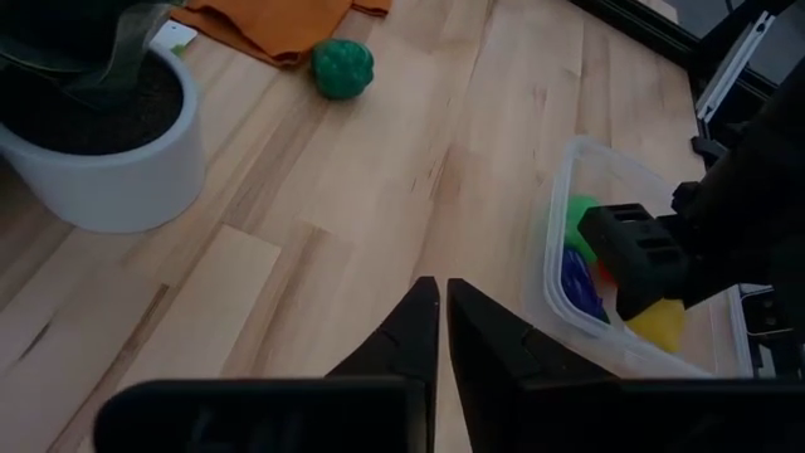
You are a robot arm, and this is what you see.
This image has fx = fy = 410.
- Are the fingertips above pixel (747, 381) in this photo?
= Yes.
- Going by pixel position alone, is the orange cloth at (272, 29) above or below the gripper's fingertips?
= Above.
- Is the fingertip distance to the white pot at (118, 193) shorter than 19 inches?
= Yes.
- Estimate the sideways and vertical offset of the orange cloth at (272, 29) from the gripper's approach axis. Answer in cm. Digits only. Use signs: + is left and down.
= 12.8, -10.1
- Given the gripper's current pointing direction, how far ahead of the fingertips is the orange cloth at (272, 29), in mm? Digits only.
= 298
